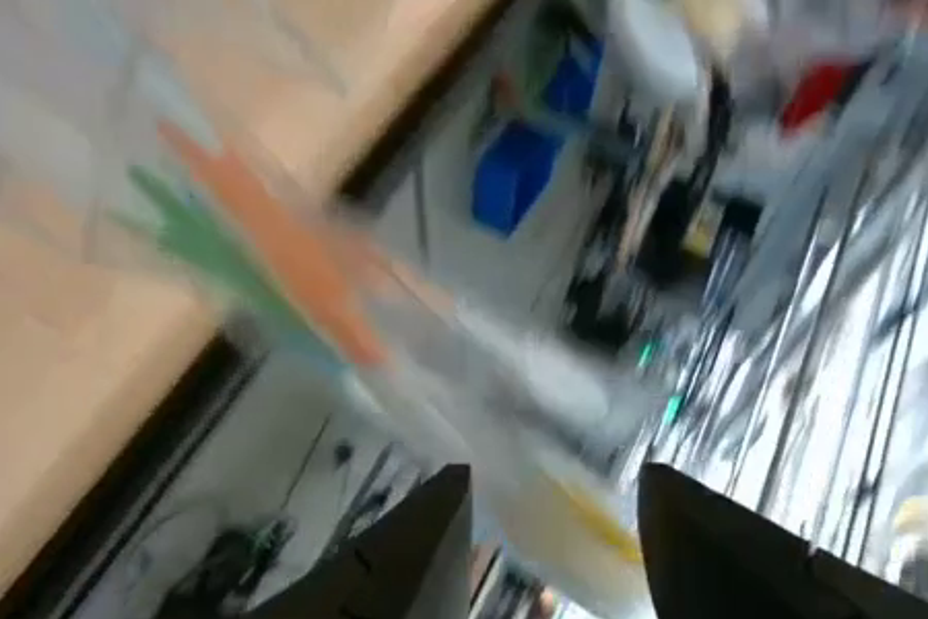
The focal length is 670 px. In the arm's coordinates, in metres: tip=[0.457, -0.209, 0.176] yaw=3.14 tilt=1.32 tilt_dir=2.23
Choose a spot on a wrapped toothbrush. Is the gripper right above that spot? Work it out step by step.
Wrapped toothbrush: pixel (271, 279)
Where the gripper would land: left of the image
Offset right in the image ≈ 0.020 m
Offset up in the image ≈ -0.013 m
Image right, in the arm's axes = (cos(yaw), sin(yaw)) = (cos(3.14), sin(3.14)) = (-1.000, 0.002)
Image up, in the arm's axes = (-sin(yaw), cos(yaw)) = (-0.002, -1.000)
Move = offset right × image right + offset up × image up = 0.020 × (-1.000, 0.002) + (-0.013) × (-0.002, -1.000) = (-0.020, 0.013) m
Target = tip + move = (0.457, -0.209) + (-0.020, 0.013) = (0.437, -0.196) m
Distance to move = √((-0.020)² + 0.013²) = 0.024 m
Lined up (within 0.02 m)? 0.024 ≥ 0.02, so no
